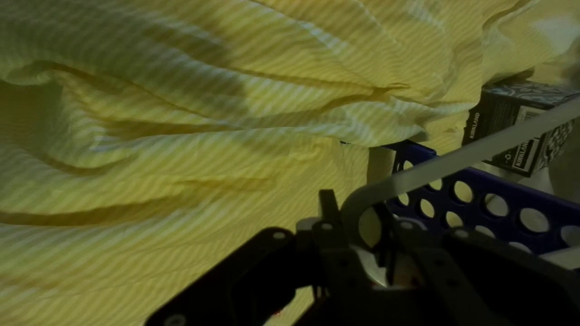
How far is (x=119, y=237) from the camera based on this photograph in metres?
0.24

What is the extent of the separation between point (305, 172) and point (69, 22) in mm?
211

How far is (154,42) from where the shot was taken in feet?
0.78

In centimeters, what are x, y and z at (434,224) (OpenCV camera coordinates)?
(15.2, 6.4, 35.7)

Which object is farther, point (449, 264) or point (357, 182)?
point (357, 182)

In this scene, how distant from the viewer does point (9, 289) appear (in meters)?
0.22

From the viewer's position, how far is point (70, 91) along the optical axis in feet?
0.80

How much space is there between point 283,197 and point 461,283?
0.789ft

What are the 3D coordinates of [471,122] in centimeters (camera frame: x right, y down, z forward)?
(28.2, -6.8, 52.3)

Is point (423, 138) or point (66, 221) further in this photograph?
point (423, 138)

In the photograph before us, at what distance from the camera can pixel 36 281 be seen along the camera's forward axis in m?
0.23

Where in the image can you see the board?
(491,181)

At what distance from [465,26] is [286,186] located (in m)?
0.27

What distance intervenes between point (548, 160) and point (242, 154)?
478 millimetres

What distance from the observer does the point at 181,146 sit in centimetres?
23.8

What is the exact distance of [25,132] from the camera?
25.6 cm

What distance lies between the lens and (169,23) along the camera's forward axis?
23.8 cm

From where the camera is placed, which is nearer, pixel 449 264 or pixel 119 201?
pixel 449 264
